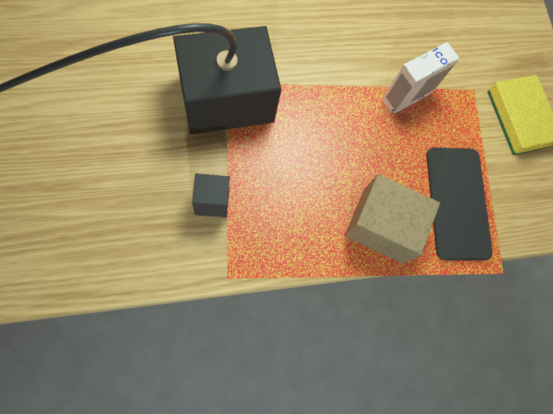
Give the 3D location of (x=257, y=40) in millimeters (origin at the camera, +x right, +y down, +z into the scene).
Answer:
(-24, -202, 586)

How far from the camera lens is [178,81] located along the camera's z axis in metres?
0.665

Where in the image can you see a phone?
(459,204)

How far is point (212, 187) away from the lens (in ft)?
1.857

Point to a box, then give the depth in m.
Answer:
(420,78), 0.598 m

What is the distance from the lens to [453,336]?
1451 millimetres

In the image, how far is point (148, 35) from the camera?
0.395m

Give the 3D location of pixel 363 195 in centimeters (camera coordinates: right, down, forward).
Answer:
(11.3, -1.5, 62.3)

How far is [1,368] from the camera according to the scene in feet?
4.279

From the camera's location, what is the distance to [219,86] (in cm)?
56.4

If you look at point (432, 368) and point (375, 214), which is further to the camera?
point (432, 368)

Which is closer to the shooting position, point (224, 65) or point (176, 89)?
point (224, 65)

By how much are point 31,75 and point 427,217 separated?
44.6 cm

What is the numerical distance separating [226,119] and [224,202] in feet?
0.397

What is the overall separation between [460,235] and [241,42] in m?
0.374

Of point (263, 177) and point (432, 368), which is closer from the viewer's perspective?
point (263, 177)

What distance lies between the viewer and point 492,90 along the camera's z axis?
0.699m

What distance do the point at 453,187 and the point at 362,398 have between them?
3.032 feet

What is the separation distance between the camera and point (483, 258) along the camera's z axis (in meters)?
0.628

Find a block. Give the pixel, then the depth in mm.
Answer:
[211, 195], 563 mm
